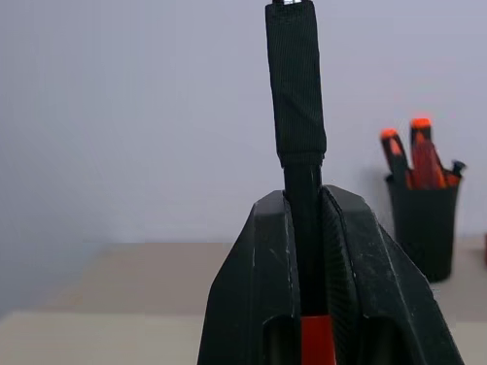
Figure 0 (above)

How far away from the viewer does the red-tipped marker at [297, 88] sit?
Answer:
9.3 cm
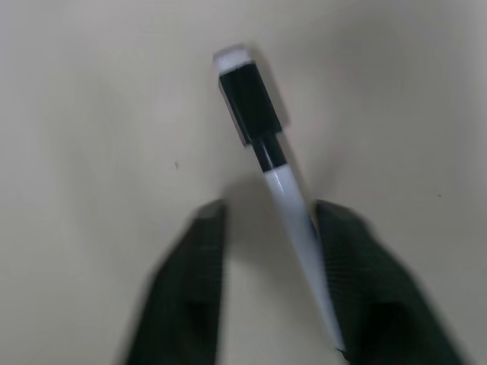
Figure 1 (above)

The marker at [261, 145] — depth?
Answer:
9.8 cm
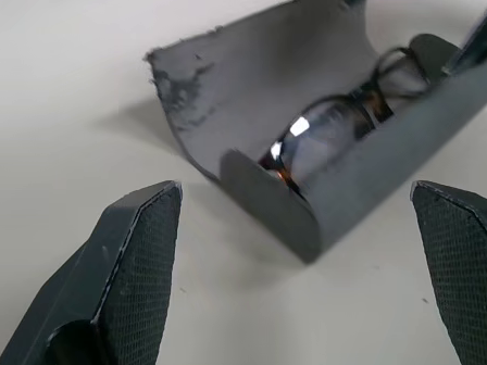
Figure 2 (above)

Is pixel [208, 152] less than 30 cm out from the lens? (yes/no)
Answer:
yes
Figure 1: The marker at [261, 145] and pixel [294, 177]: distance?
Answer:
1.6 cm
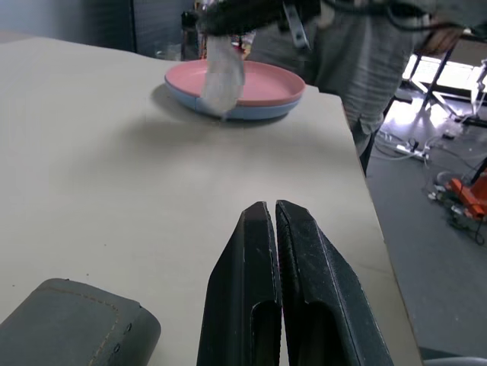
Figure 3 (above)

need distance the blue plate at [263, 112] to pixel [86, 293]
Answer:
29.3 cm
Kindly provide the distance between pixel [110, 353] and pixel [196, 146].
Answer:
22.1 cm
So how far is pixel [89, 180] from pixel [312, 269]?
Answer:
22.8 cm
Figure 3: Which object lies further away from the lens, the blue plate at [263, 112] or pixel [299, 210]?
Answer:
the blue plate at [263, 112]
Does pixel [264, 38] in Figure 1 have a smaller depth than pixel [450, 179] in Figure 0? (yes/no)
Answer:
yes
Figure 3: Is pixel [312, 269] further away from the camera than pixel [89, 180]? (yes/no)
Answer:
no
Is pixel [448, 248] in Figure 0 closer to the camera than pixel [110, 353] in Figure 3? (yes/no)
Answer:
no
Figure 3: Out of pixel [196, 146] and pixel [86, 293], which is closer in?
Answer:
pixel [86, 293]
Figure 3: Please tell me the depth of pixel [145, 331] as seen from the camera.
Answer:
12.4 cm
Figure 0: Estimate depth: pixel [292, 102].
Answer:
9.3 cm
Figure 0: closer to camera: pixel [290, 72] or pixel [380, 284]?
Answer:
pixel [380, 284]
